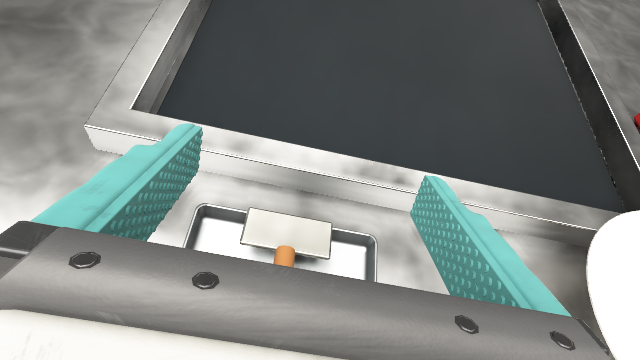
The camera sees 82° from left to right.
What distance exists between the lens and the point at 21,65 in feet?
1.25

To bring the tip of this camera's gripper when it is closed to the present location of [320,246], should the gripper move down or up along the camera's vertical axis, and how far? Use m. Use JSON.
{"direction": "down", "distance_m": 0.058}

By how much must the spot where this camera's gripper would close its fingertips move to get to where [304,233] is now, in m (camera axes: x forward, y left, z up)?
(0.124, 0.009, -0.048)

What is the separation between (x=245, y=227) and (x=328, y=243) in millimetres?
70

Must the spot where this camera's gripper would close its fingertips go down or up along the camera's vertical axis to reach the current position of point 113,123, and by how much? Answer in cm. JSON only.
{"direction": "up", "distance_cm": 4.6}

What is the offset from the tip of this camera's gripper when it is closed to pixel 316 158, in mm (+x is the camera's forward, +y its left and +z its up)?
(164, -1, 17)

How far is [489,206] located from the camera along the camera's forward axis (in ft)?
1.19

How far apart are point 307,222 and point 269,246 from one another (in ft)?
0.13

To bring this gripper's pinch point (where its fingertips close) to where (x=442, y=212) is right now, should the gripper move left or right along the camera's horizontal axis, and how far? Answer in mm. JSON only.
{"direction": "right", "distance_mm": 57}

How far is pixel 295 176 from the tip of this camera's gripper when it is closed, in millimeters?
163

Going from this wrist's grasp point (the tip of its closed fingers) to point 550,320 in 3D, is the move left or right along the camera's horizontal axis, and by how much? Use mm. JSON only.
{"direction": "right", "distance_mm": 54}

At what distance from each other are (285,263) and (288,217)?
48 millimetres

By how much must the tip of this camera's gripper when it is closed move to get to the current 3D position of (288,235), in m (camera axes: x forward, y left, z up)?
(0.120, 0.022, -0.049)

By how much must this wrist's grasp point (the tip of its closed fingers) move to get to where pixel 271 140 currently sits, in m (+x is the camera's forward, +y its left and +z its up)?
(0.164, 0.042, 0.034)

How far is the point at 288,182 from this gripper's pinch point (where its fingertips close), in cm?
17.4

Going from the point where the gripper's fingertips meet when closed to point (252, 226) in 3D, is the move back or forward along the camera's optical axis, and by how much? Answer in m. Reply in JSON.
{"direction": "forward", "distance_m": 0.118}

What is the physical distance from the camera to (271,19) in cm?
49.5

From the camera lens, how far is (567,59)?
0.60 meters

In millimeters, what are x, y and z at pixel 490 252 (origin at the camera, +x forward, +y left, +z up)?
(125, -58, -25)

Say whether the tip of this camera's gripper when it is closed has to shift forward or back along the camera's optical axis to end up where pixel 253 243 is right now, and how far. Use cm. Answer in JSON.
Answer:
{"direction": "forward", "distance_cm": 10.9}
